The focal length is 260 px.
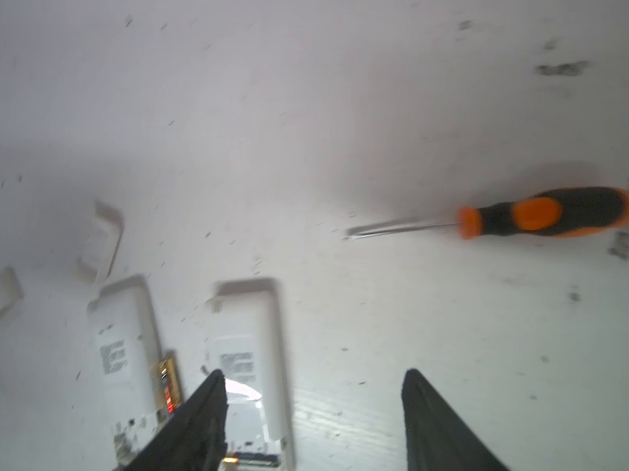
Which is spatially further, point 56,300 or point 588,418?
point 56,300

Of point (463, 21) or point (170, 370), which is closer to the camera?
point (463, 21)

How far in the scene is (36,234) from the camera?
25.9cm

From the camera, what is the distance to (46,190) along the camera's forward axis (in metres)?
0.26

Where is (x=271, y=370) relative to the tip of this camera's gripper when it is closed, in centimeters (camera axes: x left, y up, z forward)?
(2.9, -3.8, 8.9)

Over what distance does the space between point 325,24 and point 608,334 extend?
26.0 centimetres

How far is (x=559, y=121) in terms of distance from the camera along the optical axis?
6.23 inches

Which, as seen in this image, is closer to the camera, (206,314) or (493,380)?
(493,380)

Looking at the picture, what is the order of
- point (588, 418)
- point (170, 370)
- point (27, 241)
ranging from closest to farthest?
point (588, 418), point (170, 370), point (27, 241)

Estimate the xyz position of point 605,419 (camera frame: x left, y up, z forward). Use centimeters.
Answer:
(-16.7, -9.9, 15.2)

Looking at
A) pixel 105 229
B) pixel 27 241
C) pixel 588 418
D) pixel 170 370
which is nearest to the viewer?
pixel 588 418

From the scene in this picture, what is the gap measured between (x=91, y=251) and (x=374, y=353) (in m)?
0.26

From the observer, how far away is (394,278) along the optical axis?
7.08 inches

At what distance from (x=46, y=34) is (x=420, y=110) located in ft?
1.19

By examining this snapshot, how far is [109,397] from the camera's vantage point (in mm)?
215

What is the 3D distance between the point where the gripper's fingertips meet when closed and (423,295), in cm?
10.9

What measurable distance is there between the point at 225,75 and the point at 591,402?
0.32m

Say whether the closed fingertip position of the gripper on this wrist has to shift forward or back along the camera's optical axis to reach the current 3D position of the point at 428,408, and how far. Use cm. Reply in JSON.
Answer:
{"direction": "back", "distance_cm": 2.1}

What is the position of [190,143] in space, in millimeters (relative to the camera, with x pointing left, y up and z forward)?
(102, 71, 219)

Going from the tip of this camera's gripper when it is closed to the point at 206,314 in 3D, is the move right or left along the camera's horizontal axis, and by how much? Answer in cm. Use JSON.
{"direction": "left", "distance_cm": 8.0}

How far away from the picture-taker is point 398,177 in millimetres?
180

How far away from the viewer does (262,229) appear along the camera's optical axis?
20.3 centimetres

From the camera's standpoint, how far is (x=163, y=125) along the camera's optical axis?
226mm

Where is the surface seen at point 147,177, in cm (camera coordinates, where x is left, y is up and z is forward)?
(14.4, 4.7, 22.9)

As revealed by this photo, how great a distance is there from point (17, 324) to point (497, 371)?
41.9 cm

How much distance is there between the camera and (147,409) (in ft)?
0.68

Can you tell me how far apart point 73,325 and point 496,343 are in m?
0.35
